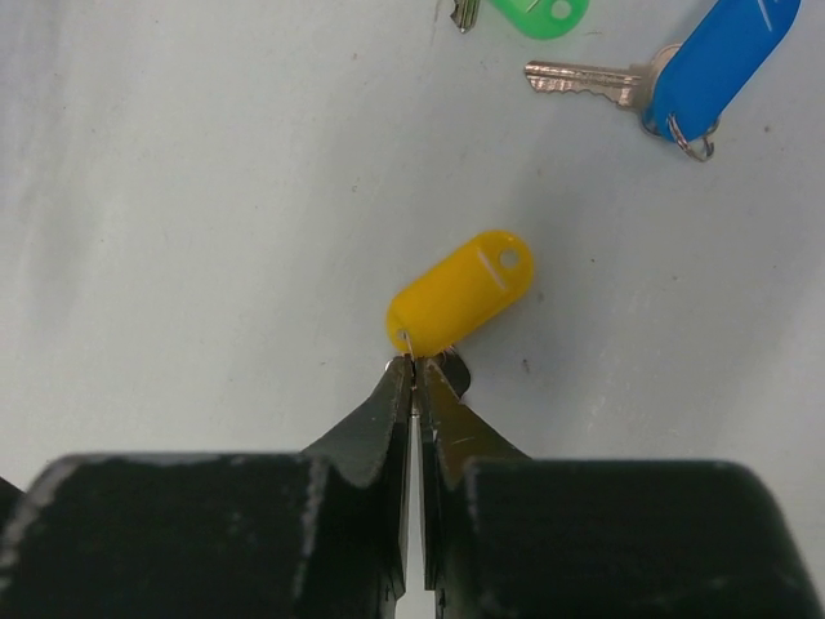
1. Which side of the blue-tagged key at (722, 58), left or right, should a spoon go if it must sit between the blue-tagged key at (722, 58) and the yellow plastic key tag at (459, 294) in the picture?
left
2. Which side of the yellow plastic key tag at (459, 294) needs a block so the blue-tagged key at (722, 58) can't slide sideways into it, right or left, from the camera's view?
right
